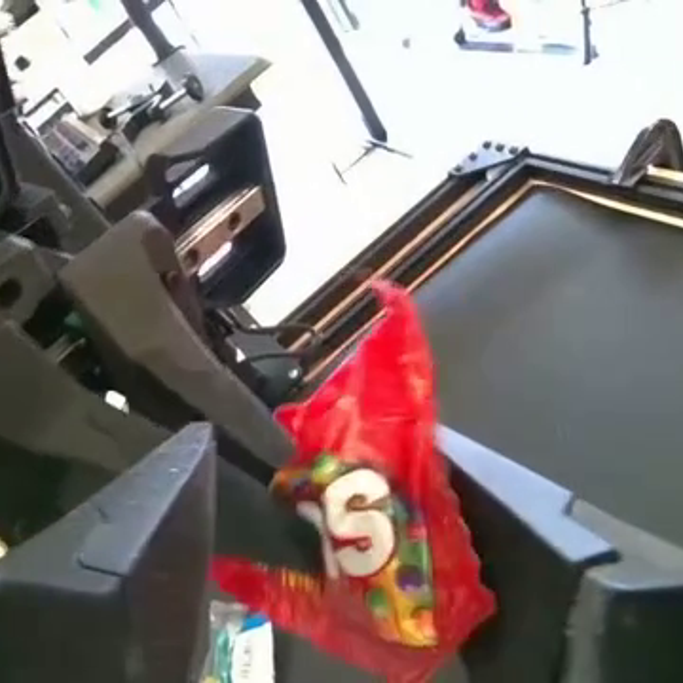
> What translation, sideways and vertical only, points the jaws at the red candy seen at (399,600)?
0.4 inches to the right and 0.5 inches down, roughly.
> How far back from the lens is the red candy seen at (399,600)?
It's roughly 3.6 inches from the lens.
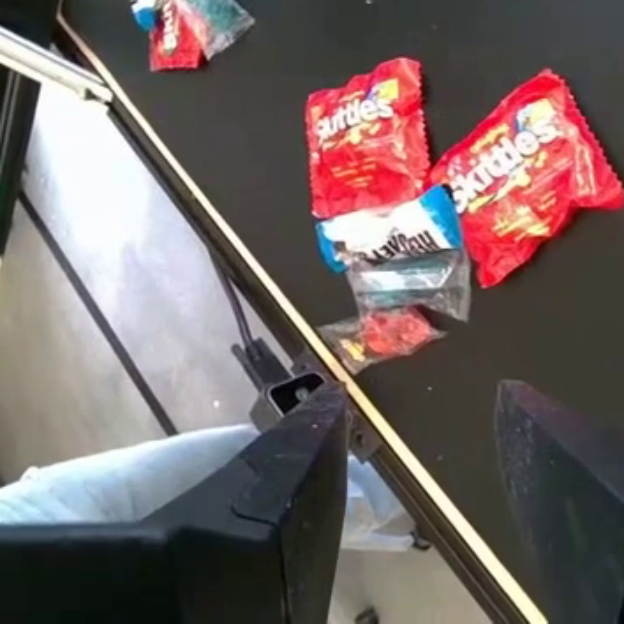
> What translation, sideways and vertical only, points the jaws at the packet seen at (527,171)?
2.2 inches to the right and 0.9 inches up, roughly.
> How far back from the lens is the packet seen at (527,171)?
It's roughly 10.1 inches from the lens.
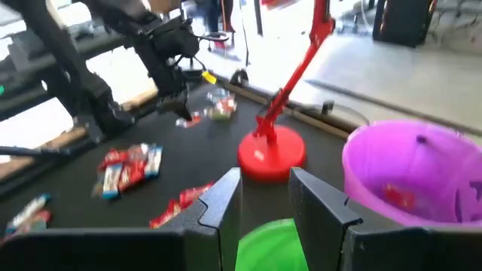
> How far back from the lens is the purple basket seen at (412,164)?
It's roughly 15.8 inches from the lens.
